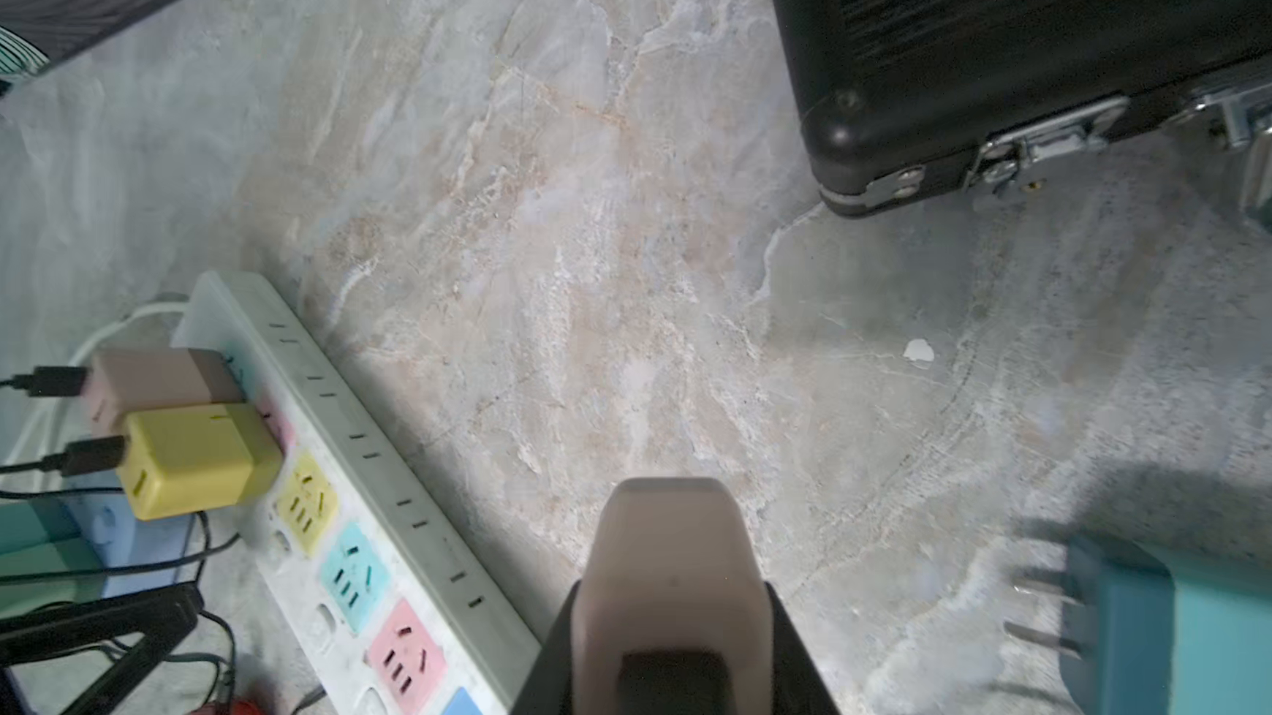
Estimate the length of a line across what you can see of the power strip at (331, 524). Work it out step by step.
True size: about 8.5 cm
Opposite edges: (262, 576), (408, 469)
Apparent size = sqrt((408 - 262)^2 + (576 - 469)^2) = 181 px
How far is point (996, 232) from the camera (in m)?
0.158
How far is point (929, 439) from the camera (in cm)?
16.1
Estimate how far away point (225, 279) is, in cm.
26.9
